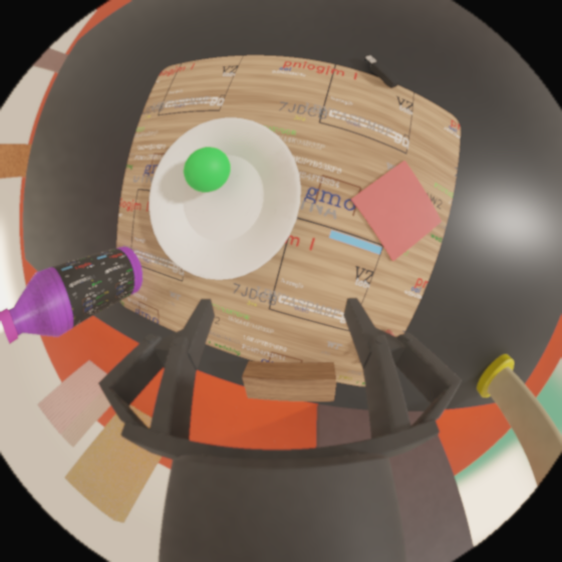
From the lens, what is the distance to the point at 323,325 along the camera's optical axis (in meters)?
0.211

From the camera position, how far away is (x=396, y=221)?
0.168 meters

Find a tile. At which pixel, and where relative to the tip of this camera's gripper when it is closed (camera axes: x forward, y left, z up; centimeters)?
(397,210), offset (5.5, -11.2, 8.2)

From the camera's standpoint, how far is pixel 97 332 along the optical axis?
1.246 meters

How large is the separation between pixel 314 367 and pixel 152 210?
24.9cm

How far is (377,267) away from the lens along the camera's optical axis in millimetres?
186

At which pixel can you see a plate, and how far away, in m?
(232, 212), 0.185 m

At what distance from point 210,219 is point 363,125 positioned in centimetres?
18.0

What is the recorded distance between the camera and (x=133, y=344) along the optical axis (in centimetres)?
117.7

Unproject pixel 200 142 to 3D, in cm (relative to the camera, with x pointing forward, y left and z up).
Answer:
(15.7, 7.9, 13.6)

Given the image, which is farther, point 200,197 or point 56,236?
point 56,236

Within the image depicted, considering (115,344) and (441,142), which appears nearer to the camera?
(441,142)

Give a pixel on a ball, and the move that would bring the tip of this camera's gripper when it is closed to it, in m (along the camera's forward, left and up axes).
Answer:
(207,170), offset (0.027, 0.057, 0.102)

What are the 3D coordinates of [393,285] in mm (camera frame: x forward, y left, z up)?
(188, -116, -5)

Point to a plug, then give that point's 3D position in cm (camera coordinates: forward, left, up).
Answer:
(381, 75), at (11.5, -10.5, 21.3)

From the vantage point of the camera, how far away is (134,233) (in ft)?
0.688

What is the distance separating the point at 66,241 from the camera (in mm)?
237

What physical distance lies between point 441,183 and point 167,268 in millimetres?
321

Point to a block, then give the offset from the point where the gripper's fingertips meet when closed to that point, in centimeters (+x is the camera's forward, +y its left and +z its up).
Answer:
(290, 380), offset (9.2, -1.1, -9.2)

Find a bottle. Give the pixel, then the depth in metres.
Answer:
(72, 293), 0.120 metres

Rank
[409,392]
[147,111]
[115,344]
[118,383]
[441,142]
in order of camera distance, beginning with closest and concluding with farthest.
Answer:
[118,383] < [441,142] < [147,111] < [409,392] < [115,344]

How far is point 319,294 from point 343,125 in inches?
6.74

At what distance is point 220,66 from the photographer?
136 mm
